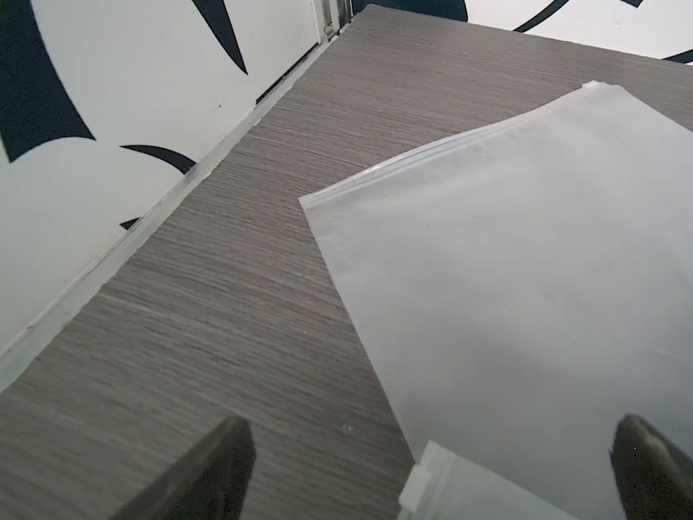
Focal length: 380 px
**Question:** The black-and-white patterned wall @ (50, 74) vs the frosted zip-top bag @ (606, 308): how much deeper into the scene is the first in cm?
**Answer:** 7.7

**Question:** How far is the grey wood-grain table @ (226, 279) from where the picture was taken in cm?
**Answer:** 20.9

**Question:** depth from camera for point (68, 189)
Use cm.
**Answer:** 27.0

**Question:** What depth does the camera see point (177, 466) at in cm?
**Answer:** 8.7

